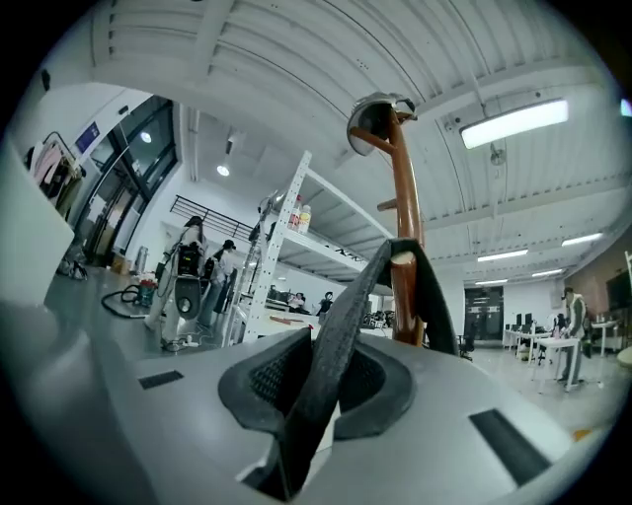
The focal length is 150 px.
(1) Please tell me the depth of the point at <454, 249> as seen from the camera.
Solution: approximately 3.01 m
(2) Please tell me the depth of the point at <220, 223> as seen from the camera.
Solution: approximately 5.42 m
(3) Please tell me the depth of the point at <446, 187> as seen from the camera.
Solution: approximately 1.67 m
